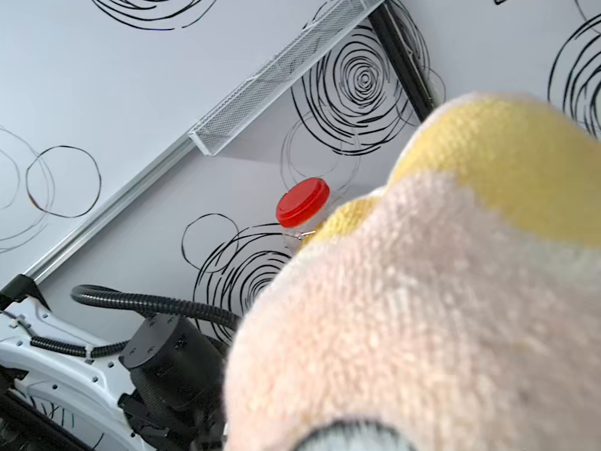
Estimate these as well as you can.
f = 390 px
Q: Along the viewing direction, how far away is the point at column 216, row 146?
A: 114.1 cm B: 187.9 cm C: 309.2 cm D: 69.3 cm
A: D
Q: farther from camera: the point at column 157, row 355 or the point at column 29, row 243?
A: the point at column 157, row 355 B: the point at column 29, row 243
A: B
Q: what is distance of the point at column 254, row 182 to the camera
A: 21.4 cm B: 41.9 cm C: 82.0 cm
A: C
